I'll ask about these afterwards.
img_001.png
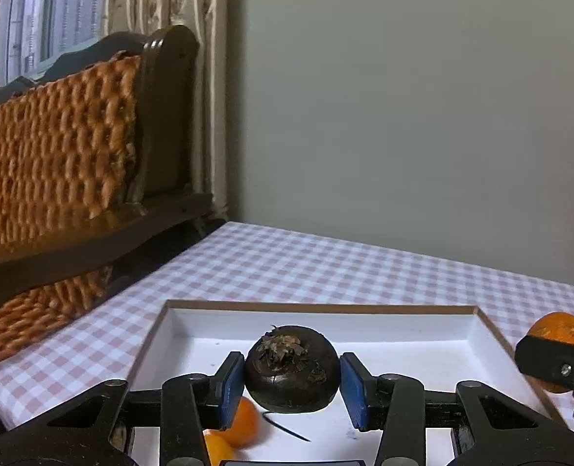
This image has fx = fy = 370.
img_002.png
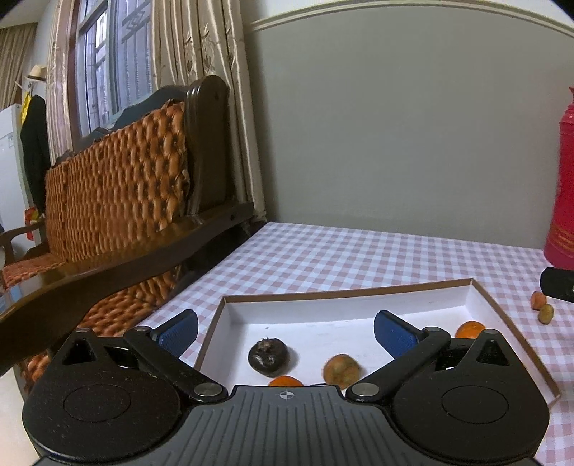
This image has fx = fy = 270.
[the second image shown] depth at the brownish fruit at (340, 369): 23 cm
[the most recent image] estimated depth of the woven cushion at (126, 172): 67 cm
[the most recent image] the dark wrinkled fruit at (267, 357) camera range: 25 cm
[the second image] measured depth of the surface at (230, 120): 61 cm
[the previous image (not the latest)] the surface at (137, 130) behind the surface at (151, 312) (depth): 19 cm
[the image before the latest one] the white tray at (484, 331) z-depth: 33 cm
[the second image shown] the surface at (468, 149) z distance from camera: 44 cm
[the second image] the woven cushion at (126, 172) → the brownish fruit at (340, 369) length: 76 cm
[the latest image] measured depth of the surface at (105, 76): 98 cm
